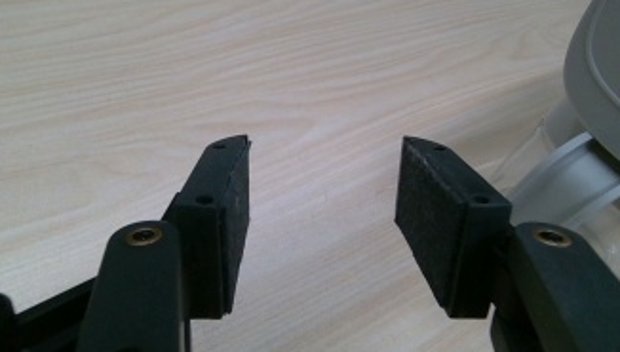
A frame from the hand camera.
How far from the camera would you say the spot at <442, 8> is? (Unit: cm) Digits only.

37.3

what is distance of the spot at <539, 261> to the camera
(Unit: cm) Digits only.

6.8

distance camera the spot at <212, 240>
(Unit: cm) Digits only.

8.0

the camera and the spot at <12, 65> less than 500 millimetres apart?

Yes.

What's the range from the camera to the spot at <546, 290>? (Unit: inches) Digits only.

2.5

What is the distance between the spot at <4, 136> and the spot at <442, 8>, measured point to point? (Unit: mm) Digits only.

348

